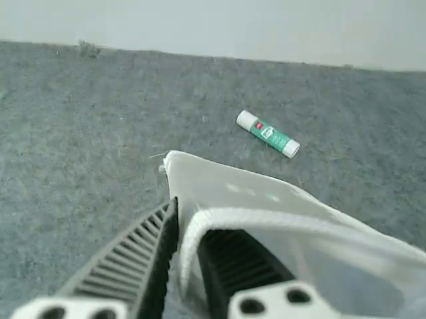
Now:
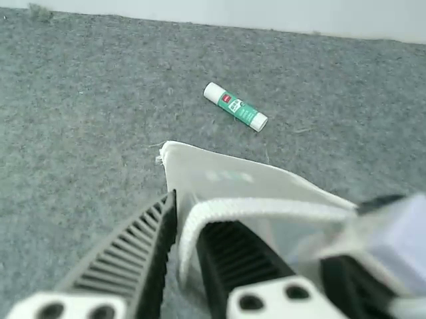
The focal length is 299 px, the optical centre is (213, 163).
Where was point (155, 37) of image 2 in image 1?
[191, 70]
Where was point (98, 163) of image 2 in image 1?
[134, 184]
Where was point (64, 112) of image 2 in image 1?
[105, 137]
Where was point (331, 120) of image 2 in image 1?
[365, 149]
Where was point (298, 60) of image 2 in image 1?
[330, 91]
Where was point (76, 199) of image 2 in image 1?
[111, 217]
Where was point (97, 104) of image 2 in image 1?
[135, 130]
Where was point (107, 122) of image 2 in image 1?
[144, 147]
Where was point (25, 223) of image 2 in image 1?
[63, 240]
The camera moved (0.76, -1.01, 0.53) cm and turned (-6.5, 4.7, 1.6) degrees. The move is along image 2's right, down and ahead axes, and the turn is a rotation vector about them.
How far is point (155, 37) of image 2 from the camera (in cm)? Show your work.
In image 1: (191, 70)
Lens distortion: small
Corrected for the turn = (191, 70) rotated by (6.5, -4.7, -1.6) degrees = (161, 31)
Shift in x = 161 - 155 = 6 px, too small to triangulate
Estimated depth ≈ 40.1 cm
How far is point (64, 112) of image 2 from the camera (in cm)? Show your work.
In image 1: (105, 137)
Lens distortion: small
Corrected for the turn = (105, 137) rotated by (6.5, -4.7, -1.6) degrees = (73, 104)
Shift in x = 73 - 64 = 9 px, too small to triangulate
Estimated depth ≈ 33.9 cm
